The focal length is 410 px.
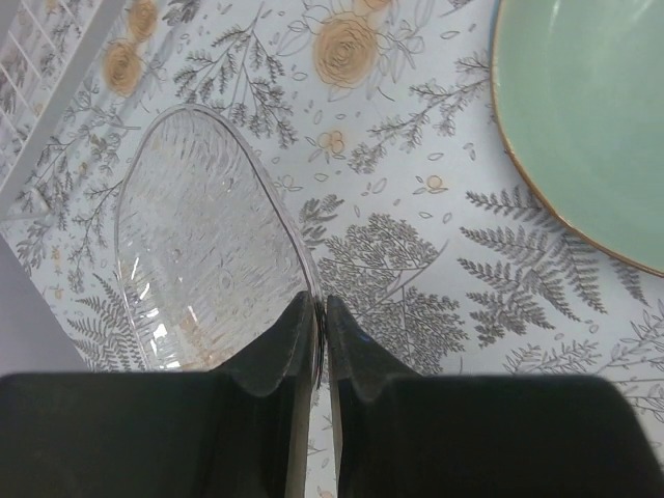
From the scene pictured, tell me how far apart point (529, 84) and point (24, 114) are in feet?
1.348

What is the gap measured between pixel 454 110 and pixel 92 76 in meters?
0.283

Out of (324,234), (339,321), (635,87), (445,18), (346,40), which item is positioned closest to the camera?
(339,321)

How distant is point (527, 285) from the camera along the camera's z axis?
21.9 centimetres

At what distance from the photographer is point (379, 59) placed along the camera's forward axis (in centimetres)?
22.7

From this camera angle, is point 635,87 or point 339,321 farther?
point 635,87

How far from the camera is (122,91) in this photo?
31.1cm

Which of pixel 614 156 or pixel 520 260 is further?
pixel 520 260

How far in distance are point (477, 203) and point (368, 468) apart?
0.187 m

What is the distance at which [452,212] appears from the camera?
0.745ft

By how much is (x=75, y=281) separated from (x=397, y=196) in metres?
0.319

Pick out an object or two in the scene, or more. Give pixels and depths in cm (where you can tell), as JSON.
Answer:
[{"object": "floral tablecloth", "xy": [415, 239], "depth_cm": 23.9}, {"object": "clear textured dish", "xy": [208, 239]}]

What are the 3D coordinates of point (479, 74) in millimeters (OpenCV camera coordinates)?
(80, -92, 208)

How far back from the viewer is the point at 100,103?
1.060 feet

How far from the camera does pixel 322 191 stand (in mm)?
258

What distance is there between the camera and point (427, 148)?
22.6 centimetres

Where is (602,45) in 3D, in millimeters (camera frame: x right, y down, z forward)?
(123, -92, 178)

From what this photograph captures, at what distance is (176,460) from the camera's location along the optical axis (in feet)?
0.100
